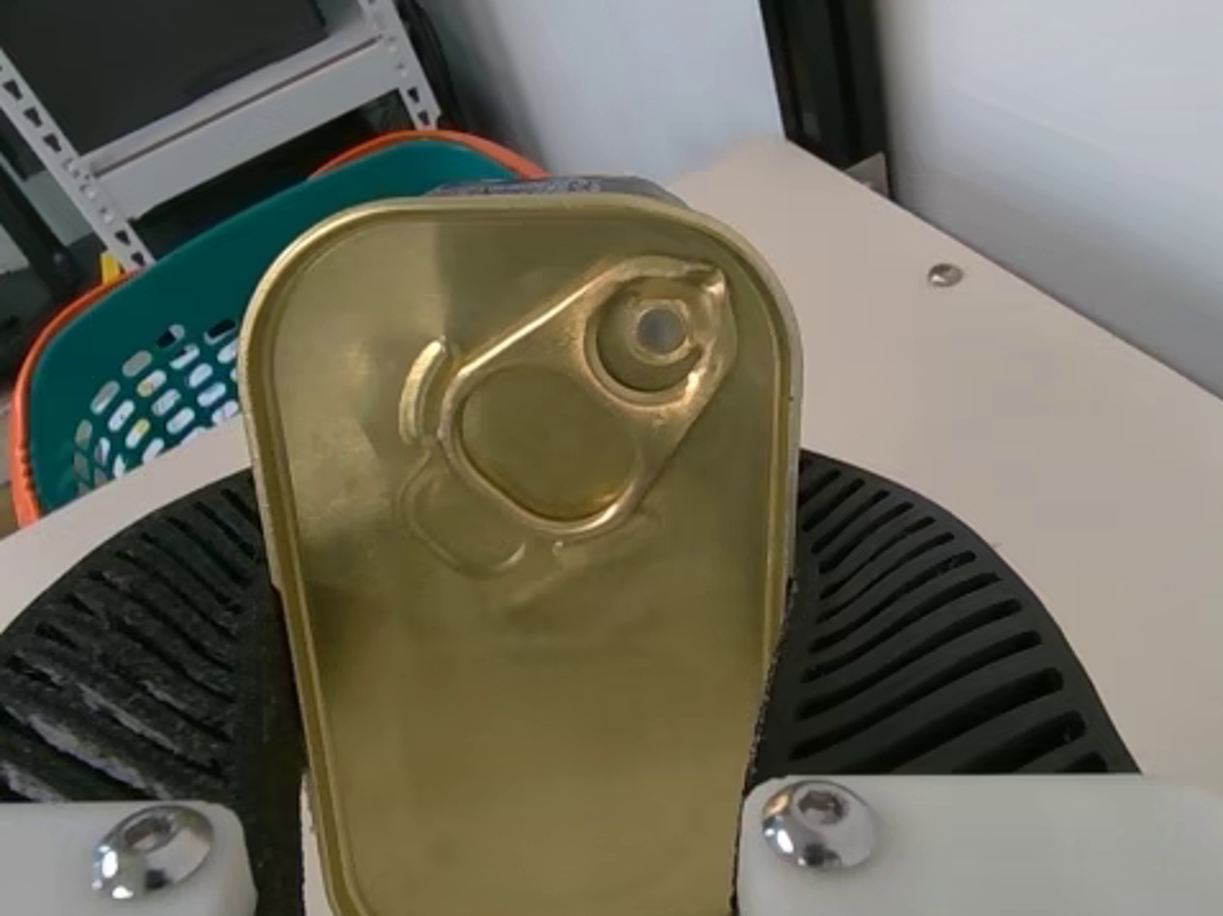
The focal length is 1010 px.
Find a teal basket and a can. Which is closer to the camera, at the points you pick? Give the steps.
Teal basket: pixel (131, 379), depth ≈ 73.9 cm
Can: pixel (518, 405), depth ≈ 9.3 cm
Comparison: 9.3 < 73.9
Closer: can
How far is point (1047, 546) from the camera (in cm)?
32.9
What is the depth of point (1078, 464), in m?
0.348
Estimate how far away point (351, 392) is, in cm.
9.3
